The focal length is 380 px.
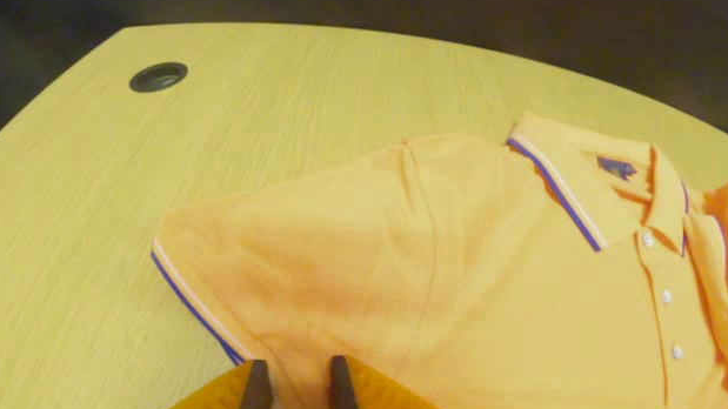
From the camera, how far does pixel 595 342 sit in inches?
6.31

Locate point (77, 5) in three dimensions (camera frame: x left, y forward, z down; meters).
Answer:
(0.385, 0.341, -0.329)

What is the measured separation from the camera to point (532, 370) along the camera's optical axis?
5.94 inches

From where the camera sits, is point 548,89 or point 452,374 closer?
point 452,374

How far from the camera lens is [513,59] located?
0.39 meters

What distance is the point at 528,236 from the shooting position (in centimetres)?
20.6

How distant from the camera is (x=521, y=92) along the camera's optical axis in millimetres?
340

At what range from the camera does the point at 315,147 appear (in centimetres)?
24.6

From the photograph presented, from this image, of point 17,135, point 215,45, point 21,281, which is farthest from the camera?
point 215,45

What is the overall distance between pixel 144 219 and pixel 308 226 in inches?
3.81

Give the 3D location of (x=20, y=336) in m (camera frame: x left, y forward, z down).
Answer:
(0.170, 0.119, 0.079)

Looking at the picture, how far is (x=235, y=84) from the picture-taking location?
295mm

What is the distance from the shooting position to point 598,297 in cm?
18.1

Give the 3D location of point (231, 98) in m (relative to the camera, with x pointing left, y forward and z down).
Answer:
(0.105, 0.280, -0.099)

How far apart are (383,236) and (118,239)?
0.14m

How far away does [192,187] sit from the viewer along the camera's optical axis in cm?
20.8

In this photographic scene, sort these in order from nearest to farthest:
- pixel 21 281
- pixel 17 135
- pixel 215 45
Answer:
pixel 21 281 < pixel 17 135 < pixel 215 45

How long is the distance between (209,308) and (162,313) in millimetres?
28

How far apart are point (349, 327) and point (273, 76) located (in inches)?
9.91

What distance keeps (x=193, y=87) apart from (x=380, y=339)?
0.894ft

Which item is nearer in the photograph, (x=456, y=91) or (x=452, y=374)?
(x=452, y=374)

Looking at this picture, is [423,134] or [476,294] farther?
[423,134]

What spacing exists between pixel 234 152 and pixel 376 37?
0.25 metres
